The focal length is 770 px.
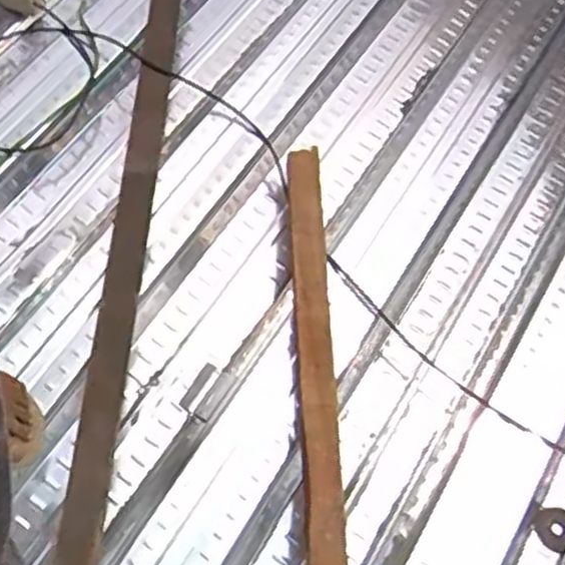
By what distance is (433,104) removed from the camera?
163.7 cm

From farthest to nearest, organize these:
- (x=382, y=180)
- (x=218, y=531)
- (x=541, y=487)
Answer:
(x=382, y=180), (x=541, y=487), (x=218, y=531)

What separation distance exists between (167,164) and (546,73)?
0.84 metres

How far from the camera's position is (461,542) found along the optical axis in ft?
3.88

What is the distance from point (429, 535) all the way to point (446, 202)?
610 mm

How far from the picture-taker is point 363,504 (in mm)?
1237

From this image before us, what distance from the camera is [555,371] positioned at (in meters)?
1.35

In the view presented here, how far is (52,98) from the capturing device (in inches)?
56.41

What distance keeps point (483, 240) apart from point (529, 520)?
50.4 cm

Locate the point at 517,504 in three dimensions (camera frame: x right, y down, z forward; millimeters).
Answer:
(355, 337, 1211)

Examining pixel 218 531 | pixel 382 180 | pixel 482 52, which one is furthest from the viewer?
pixel 482 52

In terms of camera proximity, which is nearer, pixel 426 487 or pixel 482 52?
pixel 426 487

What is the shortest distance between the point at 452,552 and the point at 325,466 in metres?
0.23

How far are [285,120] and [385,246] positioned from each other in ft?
1.02

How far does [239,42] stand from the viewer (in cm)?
164.3

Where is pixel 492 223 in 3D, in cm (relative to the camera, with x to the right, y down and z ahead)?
(39.6, -11.2, 150.2)

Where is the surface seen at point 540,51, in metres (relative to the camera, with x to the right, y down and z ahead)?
(0.550, -0.496, 1.702)

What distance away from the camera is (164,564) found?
1103 millimetres

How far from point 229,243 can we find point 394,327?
1.069ft

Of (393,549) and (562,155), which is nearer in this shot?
(393,549)

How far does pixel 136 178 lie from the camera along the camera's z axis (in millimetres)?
1310

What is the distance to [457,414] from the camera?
1.29 metres

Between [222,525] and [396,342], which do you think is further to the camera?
[396,342]
